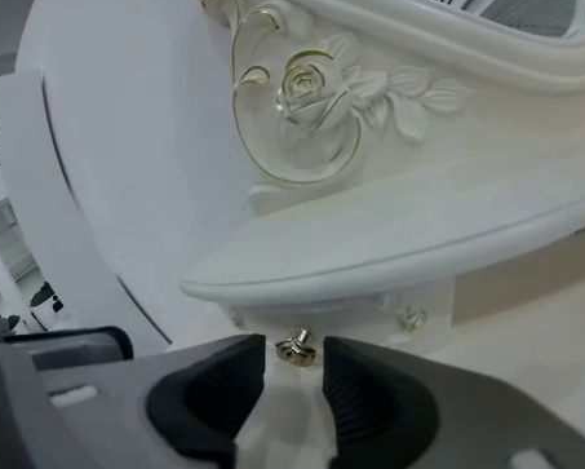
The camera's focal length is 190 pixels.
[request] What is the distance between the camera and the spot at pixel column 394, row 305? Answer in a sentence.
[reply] It's about 8.9 cm away.
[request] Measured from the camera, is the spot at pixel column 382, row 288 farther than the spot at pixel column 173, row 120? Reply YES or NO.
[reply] NO
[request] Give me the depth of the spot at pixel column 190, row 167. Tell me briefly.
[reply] Maybe 28.0 cm.
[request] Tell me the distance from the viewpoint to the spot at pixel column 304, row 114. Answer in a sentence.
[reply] I'd say 14.8 cm.
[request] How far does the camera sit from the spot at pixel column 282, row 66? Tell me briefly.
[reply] Depth: 15.0 cm.
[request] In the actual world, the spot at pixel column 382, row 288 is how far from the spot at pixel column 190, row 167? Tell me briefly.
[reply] Around 31.6 cm, point to point.
